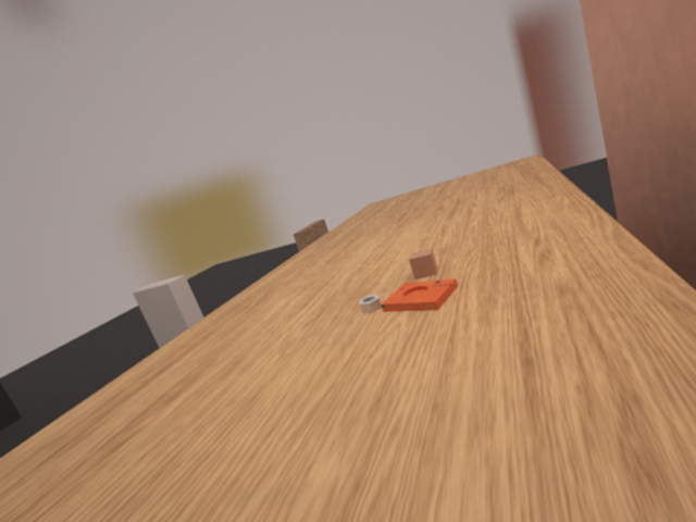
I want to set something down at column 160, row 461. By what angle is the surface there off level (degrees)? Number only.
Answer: 0
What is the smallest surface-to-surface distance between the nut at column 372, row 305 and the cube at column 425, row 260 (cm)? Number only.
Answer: 7.5
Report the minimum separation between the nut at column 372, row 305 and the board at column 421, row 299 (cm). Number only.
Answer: 0.9
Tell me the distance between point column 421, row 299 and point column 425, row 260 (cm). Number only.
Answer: 10.6
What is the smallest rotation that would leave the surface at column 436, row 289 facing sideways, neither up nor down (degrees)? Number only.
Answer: 89
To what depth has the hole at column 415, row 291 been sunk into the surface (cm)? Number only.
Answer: 0.6
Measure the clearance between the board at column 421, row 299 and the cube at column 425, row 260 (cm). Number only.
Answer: 3.4
